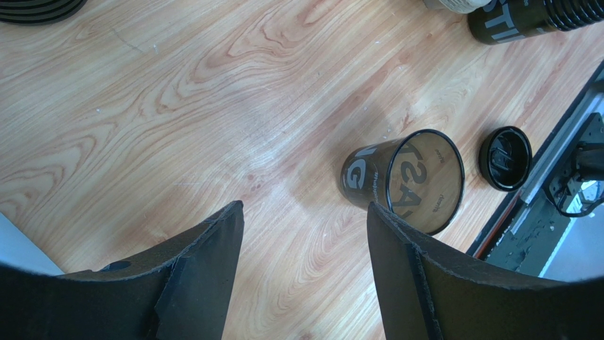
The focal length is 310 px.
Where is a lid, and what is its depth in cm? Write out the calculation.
Pixel: (506, 152)
Edge pixels: (497, 188), (513, 126)
Size in pixels = sqrt((513 - 497)^2 + (188 - 126)^2) = 64 px
Actual size: about 8.9 cm
Depth = focal length * actual size / size in pixels = 310 * 8.9 / 64 = 43.1 cm
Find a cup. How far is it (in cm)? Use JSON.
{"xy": [403, 174], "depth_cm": 27.2}
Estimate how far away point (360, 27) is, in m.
0.33
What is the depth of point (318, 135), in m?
0.31
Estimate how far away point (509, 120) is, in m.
0.45
